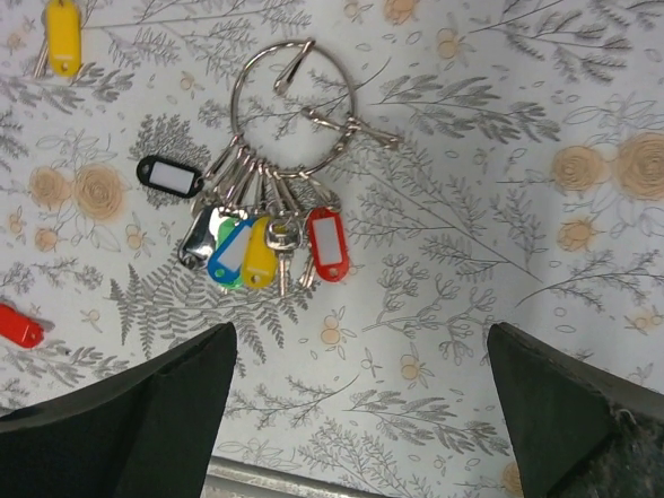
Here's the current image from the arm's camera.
[request] A hand sweeping in sideways from the right side of the frame would come level with which one first, the yellow key at pixel column 260, row 265 or the red key at pixel column 18, row 328?
[reply] The yellow key
[request] In the camera's view, which way, left or right, should the yellow key at pixel column 260, row 265 be pushed to move it away from the gripper?
[reply] Left
